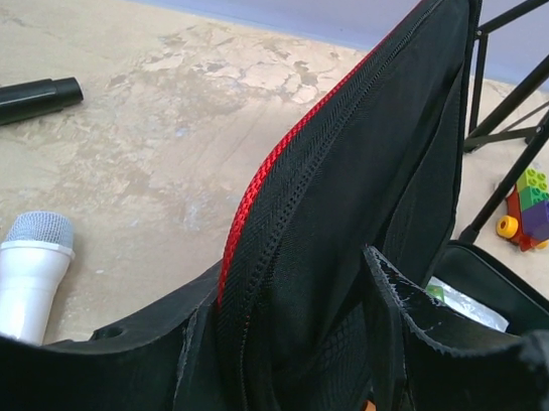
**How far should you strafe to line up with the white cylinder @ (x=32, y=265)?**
Left 21.0 cm

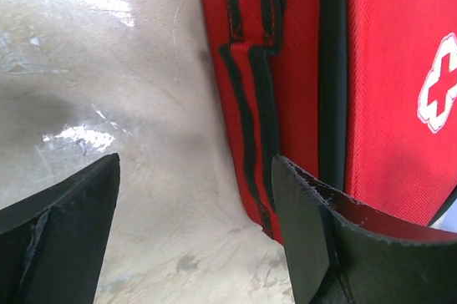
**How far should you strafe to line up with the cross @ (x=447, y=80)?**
Right 15.3 cm

